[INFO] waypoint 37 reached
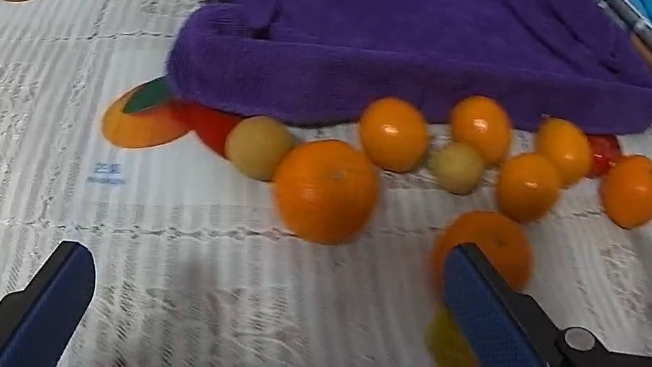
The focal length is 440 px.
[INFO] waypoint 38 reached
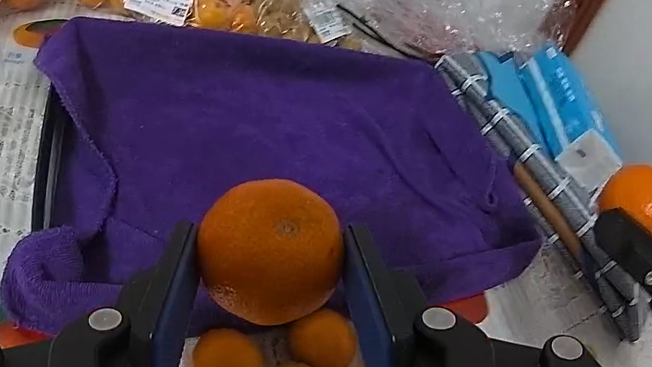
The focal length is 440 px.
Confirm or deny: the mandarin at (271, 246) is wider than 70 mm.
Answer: nope
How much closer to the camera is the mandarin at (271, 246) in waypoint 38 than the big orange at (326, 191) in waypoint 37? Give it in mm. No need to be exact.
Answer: 53 mm
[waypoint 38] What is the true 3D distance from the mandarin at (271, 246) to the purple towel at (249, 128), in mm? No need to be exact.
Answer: 212 mm
